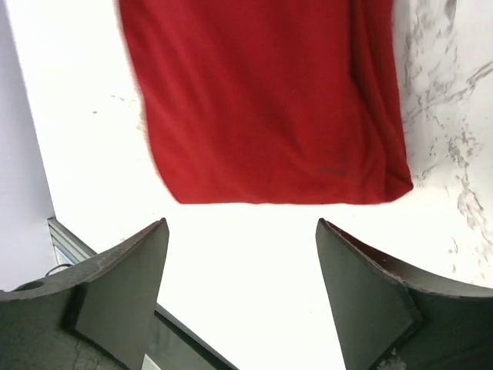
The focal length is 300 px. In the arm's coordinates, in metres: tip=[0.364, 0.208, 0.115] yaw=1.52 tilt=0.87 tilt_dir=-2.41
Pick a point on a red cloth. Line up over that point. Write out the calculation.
Red cloth: at (271, 96)
Going straight down, the gripper lands at: (313, 191)
Error right in the image ~ -0.034 m
Error up in the image ~ 0.062 m
Image right, in the arm's axes = (cos(yaw), sin(yaw)) = (cos(1.52), sin(1.52)) = (0.051, 0.999)
Image up, in the arm's axes = (-sin(yaw), cos(yaw)) = (-0.999, 0.051)
Move = error right * image right + error up * image up = -0.034 * (0.051, 0.999) + 0.062 * (-0.999, 0.051) = (-0.064, -0.031) m
New position = tip + move = (0.364, 0.208) + (-0.064, -0.031) = (0.300, 0.177) m
Length of the move = sqrt((-0.064)**2 + (-0.031)**2) = 0.071 m
Lined up already (within 0.02 m)? 0.071 >= 0.02, so no
